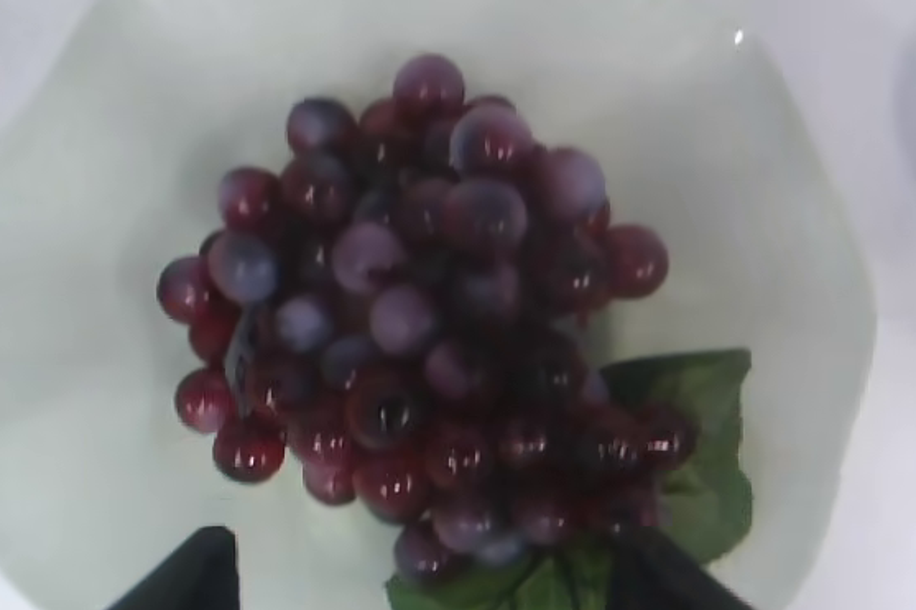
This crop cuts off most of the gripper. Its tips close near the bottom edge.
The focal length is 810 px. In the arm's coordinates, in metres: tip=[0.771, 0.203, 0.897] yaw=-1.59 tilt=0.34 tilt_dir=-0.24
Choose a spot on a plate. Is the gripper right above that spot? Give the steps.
Plate: at (166, 91)
Where the gripper would land: (398, 494)
Gap right in the image ≈ -0.056 m
Gap up in the image ≈ 0.096 m
Image right, in the arm's axes = (cos(yaw), sin(yaw)) = (cos(-1.59), sin(-1.59)) = (-0.019, -1.000)
Image up, in the arm's axes = (-sin(yaw), cos(yaw)) = (1.000, -0.019)
Move = gap right * image right + gap up * image up = -0.056 * (-0.019, -1.000) + 0.096 * (1.000, -0.019) = (0.097, 0.054) m
New position = tip + move = (0.771, 0.203) + (0.097, 0.054) = (0.868, 0.257) m
Distance to move = sqrt(0.097^2 + 0.054^2) = 0.111 m
Lined up (within 0.02 m)? 0.111 >= 0.02, so no
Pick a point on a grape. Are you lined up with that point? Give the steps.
Grape: at (403, 316)
Where the gripper would land: (398, 494)
Gap right in the image ≈ 0.001 m
Gap up in the image ≈ 0.042 m
Image right, in the arm's axes = (cos(yaw), sin(yaw)) = (cos(-1.59), sin(-1.59)) = (-0.019, -1.000)
Image up, in the arm's axes = (-sin(yaw), cos(yaw)) = (1.000, -0.019)
Move = gap right * image right + gap up * image up = 0.001 * (-0.019, -1.000) + 0.042 * (1.000, -0.019) = (0.042, -0.002) m
New position = tip + move = (0.771, 0.203) + (0.042, -0.002) = (0.813, 0.201) m
Distance to move = sqrt(0.042^2 + (-0.002)^2) = 0.042 m
Lined up (within 0.02 m)? 0.042 >= 0.02, so no
